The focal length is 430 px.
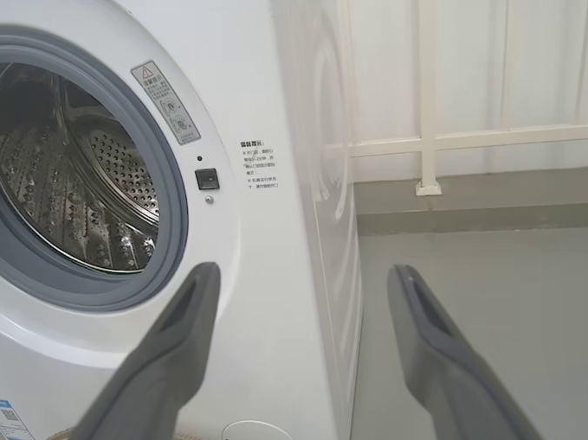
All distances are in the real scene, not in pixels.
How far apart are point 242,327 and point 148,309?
132mm

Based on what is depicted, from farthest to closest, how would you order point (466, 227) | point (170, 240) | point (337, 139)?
point (466, 227) → point (337, 139) → point (170, 240)

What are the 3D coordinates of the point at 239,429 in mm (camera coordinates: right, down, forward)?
(-75, 286, 564)

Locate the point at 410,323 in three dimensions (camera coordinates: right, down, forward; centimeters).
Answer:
(2.4, 2.2, 8.9)

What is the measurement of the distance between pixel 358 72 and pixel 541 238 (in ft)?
2.265

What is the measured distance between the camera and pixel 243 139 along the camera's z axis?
0.388 m

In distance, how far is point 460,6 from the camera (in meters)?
1.168

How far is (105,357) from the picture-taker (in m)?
0.571

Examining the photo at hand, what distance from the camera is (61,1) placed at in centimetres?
38.7

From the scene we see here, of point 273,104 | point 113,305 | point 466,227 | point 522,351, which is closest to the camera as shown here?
point 273,104

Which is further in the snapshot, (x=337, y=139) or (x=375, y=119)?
(x=375, y=119)

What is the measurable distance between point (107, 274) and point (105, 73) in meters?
0.310

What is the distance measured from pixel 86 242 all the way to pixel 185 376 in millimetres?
771

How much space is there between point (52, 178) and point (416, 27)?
996 millimetres

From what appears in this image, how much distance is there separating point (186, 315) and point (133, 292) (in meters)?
0.469

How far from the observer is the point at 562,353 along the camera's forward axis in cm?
74.3

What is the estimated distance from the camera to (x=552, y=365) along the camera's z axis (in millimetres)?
724

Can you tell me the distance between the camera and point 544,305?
34.21 inches

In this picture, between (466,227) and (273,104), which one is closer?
(273,104)

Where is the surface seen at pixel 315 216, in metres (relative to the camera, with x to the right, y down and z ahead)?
(0.021, -0.003, 0.442)

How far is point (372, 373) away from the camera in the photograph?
2.535 ft

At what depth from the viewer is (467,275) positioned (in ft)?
3.344

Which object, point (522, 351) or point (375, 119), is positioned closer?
point (522, 351)
